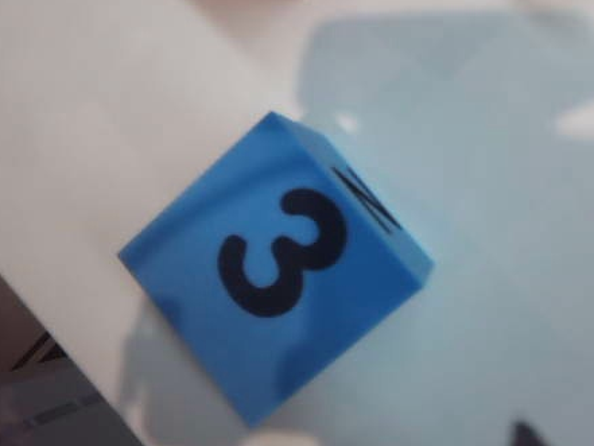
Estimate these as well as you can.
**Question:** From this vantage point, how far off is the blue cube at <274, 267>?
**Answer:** 0.135 metres.

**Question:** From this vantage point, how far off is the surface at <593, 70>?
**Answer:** 0.161 metres.

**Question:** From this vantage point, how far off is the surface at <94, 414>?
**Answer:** 0.609 metres.

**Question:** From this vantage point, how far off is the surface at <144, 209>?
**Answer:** 0.198 metres.

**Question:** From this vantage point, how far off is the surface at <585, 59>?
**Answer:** 0.162 metres.

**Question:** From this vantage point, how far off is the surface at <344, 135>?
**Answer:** 0.180 metres.

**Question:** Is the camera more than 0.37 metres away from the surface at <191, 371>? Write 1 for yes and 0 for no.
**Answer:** 0

